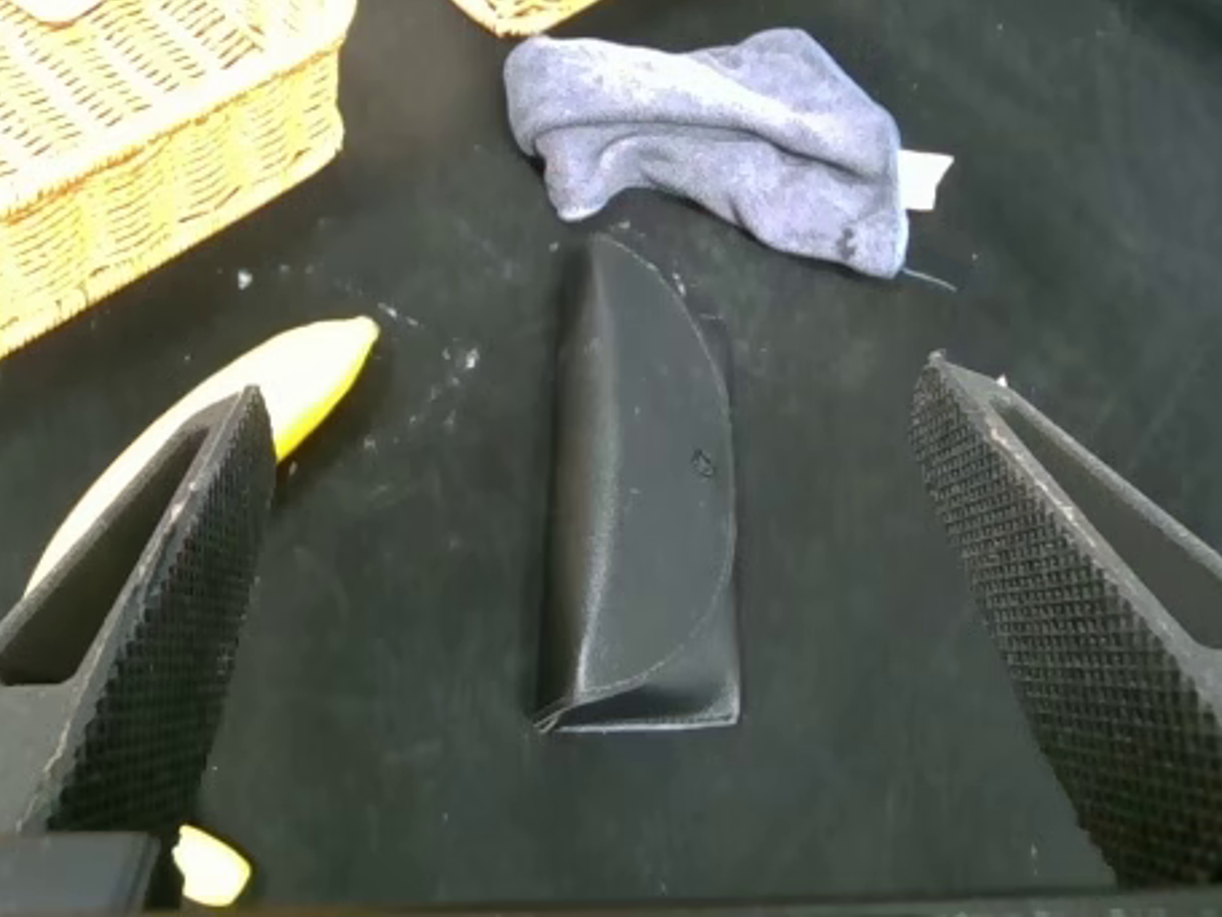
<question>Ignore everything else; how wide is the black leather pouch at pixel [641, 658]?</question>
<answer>6.2 cm</answer>
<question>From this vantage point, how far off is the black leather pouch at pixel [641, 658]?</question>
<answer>26.2 cm</answer>
